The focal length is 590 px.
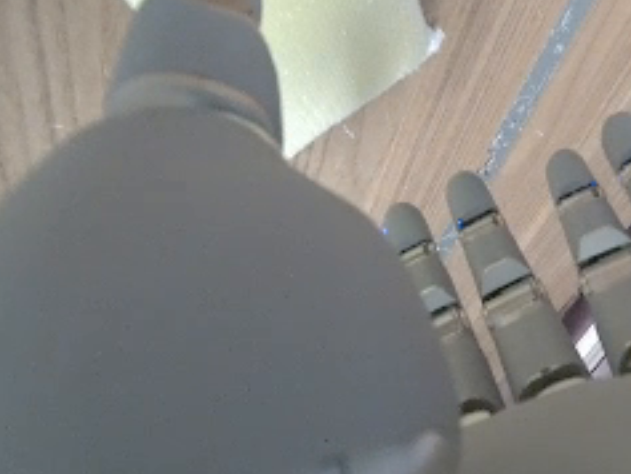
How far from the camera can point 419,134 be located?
288mm

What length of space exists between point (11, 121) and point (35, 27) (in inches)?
1.19

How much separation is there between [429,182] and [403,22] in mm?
128

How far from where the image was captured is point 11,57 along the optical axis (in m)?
0.19

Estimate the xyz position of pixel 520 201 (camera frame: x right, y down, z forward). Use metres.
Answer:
(0.138, -0.023, 0.386)

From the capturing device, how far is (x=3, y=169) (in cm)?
21.9

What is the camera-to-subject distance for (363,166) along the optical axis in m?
0.29

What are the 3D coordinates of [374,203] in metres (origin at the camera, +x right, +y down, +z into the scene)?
(0.032, -0.016, 0.315)

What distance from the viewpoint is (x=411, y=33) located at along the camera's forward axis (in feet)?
0.69

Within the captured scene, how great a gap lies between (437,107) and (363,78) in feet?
0.24

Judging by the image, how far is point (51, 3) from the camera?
0.19 metres

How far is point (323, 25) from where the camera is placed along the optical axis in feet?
0.63

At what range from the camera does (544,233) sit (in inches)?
17.57

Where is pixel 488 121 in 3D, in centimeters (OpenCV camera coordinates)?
(9.0, -5.6, 30.2)

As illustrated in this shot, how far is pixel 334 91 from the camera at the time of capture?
0.707ft
